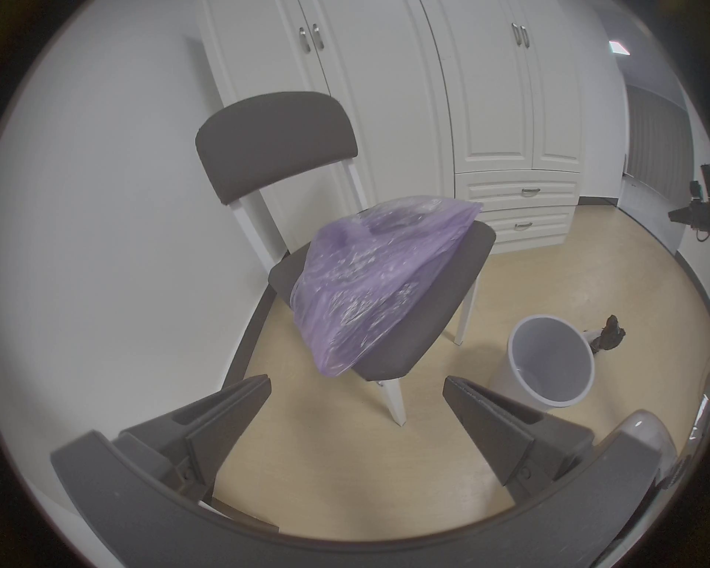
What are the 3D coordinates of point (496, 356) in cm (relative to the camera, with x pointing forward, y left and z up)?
(52.8, -47.8, -24.0)

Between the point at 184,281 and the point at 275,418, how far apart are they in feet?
1.871

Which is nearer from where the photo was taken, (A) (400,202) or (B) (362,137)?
(A) (400,202)

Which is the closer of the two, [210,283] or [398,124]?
[398,124]

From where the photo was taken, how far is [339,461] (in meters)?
0.423

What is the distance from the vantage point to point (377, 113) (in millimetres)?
522

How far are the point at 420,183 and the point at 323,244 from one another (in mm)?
619

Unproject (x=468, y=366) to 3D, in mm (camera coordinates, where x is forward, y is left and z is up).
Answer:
(537, -369, -265)

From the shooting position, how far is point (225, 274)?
2.406ft

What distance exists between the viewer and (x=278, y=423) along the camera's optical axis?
21.21 inches

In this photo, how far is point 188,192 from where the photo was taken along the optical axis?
1.807ft

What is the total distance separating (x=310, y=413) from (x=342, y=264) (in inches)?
22.65

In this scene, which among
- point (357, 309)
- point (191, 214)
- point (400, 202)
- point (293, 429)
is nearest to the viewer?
point (357, 309)

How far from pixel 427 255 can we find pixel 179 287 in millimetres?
738

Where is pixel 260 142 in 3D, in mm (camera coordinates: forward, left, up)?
(313, 193, 291)

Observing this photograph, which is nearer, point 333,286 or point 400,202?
point 333,286

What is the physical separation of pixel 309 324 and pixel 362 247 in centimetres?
11.3

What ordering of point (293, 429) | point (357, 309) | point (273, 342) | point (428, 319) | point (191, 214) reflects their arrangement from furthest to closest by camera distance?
1. point (273, 342)
2. point (191, 214)
3. point (293, 429)
4. point (428, 319)
5. point (357, 309)

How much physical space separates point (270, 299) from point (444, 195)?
1.014m

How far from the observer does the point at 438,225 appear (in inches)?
10.38

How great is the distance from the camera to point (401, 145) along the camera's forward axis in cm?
59.3

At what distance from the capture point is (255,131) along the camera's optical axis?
0.979 feet

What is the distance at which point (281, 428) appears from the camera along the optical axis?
1.723ft
